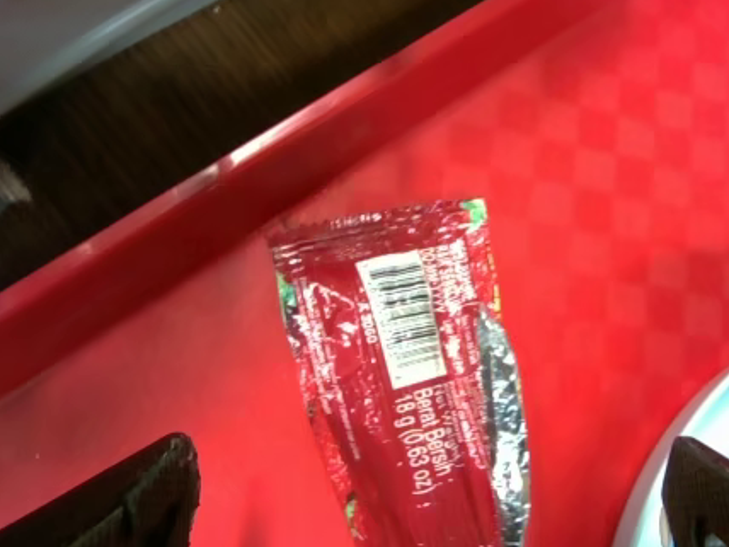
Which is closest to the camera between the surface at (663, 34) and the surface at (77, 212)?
the surface at (77, 212)

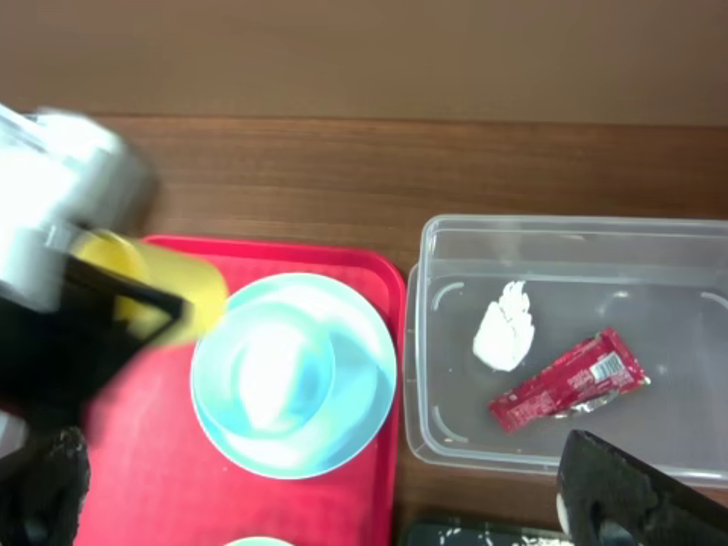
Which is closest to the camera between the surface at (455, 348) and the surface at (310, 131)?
the surface at (455, 348)

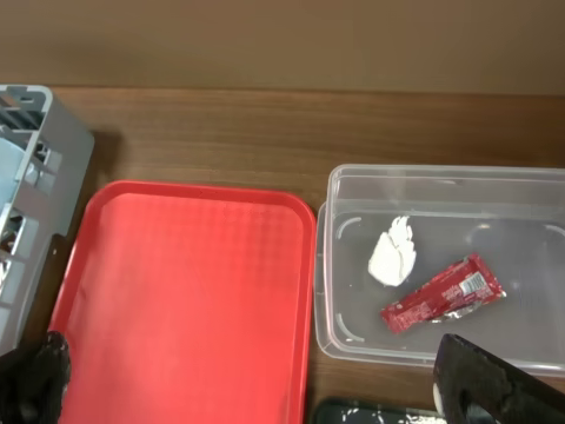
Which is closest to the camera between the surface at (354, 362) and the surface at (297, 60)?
the surface at (354, 362)

